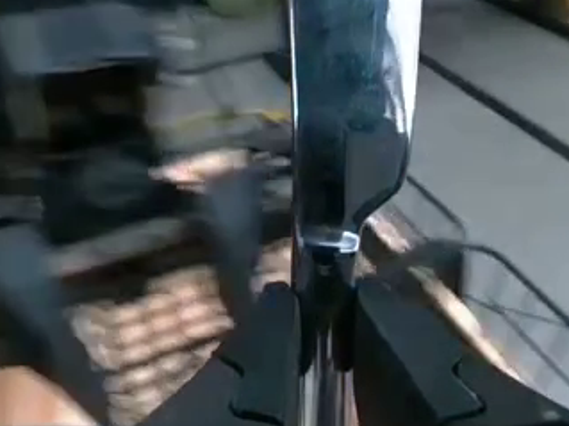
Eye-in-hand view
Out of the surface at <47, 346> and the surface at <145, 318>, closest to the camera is the surface at <47, 346>.
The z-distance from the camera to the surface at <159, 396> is 46 cm.
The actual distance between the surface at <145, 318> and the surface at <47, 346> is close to 36 cm.
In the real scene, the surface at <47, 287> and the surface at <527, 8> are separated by 341 cm, point to point.
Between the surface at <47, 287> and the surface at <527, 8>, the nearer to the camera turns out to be the surface at <47, 287>.
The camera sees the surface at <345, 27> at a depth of 9 cm.
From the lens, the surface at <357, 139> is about 9 cm away.
